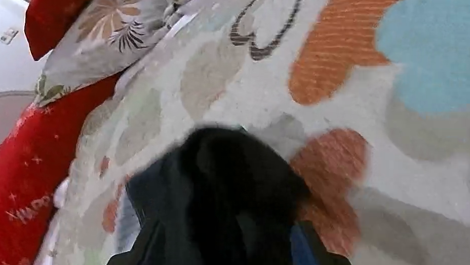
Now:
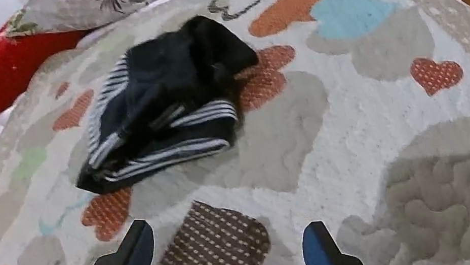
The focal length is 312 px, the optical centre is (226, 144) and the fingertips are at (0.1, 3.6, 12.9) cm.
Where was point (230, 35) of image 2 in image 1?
[251, 148]
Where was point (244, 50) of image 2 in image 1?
[279, 173]
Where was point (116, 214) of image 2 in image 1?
out of view
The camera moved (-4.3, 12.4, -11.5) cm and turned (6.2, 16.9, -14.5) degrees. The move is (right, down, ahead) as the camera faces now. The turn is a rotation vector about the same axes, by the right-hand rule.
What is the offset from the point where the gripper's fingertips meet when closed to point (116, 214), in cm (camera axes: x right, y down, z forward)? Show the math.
Same point in image 1: out of view, so can't triangulate
Estimated depth ≈ 25.3 cm
Right of the camera ≈ -9.5 cm
Down from the camera ≈ 6.0 cm
From the fingertips = (right, down, depth) - fingertips = (-9.5, 6.0, 25.3) - (0.1, 3.6, 12.9) = (-9.6, 2.4, 12.4) cm
If I closed now, would that point be between the fingertips? no
